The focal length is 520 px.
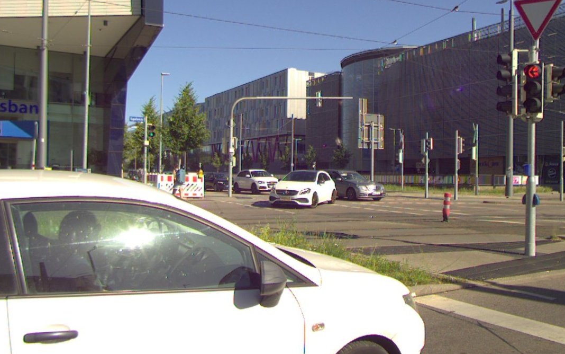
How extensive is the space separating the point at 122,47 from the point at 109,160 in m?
6.69

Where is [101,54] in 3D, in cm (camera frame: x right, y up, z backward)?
(-1176, 763, -3358)

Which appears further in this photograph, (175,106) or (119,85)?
(175,106)

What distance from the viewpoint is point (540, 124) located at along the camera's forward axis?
70.1 m

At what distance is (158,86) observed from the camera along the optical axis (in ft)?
132

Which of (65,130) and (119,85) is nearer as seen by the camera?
(119,85)

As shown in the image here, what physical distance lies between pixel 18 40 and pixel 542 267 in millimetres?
31372

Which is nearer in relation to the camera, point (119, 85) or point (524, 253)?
point (524, 253)

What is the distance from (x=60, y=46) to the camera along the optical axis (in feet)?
105

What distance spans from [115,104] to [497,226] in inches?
965

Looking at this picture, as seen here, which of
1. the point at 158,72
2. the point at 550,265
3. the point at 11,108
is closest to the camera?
the point at 550,265

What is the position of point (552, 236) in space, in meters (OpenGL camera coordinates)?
(5.68, -1.19, -11.03)

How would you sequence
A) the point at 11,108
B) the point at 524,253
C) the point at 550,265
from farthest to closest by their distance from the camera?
the point at 11,108, the point at 524,253, the point at 550,265

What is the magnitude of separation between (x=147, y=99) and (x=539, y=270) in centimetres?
4107

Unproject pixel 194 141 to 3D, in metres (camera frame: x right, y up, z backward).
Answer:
(-6.11, 2.36, -35.94)

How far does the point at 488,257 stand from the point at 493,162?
74540 millimetres

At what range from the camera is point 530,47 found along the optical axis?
9.12 meters

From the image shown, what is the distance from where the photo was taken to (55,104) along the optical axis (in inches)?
1274

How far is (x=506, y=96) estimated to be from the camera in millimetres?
9209

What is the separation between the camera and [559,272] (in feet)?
24.1

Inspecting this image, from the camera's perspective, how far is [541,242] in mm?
10028

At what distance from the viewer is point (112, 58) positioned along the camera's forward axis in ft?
112

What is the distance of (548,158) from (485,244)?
67.9 metres
